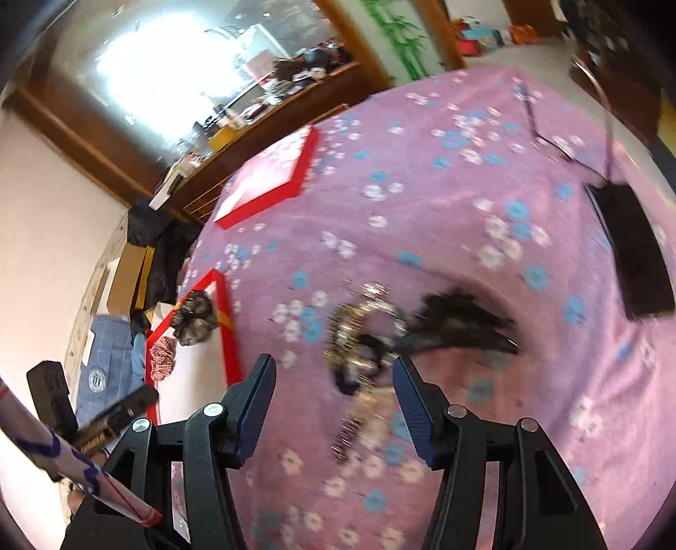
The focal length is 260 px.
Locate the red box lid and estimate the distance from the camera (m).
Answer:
(266, 177), 0.487 m

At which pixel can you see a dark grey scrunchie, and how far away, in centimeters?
[194, 319], 37.6 centimeters

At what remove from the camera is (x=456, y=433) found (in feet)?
0.216

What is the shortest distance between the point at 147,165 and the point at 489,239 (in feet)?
5.149

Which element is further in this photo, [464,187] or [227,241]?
[227,241]

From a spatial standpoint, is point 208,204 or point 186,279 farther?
point 208,204

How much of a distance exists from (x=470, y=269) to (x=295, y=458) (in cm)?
25.4

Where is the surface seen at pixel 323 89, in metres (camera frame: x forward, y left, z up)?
(0.596, 0.031, 0.601)

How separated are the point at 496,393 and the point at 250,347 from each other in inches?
11.49

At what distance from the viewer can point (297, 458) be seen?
222mm

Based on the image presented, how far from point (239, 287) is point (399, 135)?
1.233ft

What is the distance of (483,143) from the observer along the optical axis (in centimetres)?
27.4

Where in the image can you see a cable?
[608,141]

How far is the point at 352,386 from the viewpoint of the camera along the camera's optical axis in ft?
0.750

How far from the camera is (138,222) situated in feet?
3.657

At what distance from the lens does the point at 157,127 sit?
89.1cm

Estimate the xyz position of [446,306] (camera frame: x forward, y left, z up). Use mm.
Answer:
(184, -86, -11)

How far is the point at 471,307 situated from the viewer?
17.2 centimetres

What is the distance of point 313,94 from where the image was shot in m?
0.611

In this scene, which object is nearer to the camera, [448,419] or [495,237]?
[448,419]
